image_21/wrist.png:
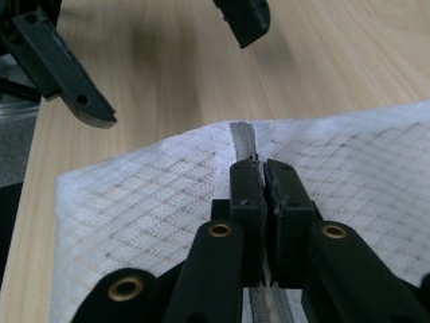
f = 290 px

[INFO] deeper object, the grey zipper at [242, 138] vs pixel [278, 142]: Pixel [278, 142].
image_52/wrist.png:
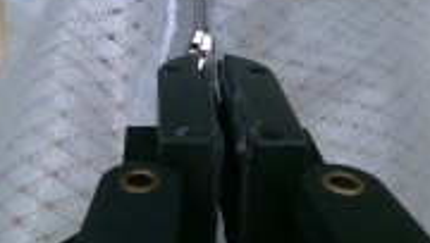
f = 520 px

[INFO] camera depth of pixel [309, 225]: 2.7 in.
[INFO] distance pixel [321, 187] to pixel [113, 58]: 2.5 in.
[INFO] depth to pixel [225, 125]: 3.4 in.
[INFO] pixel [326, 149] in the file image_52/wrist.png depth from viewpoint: 5.5 in.
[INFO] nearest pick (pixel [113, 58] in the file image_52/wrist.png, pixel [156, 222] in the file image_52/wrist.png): Pixel [156, 222] in the file image_52/wrist.png.
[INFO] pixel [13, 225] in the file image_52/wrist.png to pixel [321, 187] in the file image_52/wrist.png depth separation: 1.1 in.
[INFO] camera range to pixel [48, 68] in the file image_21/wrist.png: 3.7 in.
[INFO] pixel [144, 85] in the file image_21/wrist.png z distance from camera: 7.7 in.
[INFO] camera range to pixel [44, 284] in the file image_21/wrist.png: 5.4 in.
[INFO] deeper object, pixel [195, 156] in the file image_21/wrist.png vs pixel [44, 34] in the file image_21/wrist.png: Pixel [195, 156] in the file image_21/wrist.png.
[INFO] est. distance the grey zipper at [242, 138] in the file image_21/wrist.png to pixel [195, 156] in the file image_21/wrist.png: 1.8 in.
